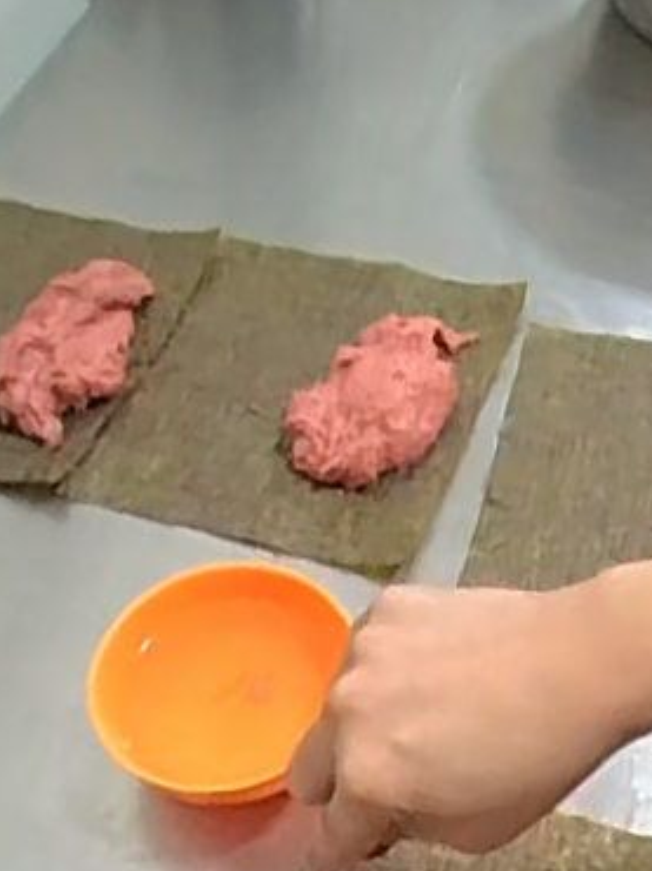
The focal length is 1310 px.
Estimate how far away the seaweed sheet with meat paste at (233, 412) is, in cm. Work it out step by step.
Edges: (69, 494), (523, 292)
Real span ≈ 25.3 cm
Span in pixels = √((523 - 69)² + (494 - 292)²) = 497 px
Distance = focal length · real span / span in pixels = 1310 · 25.3 / 497 = 66.7 cm
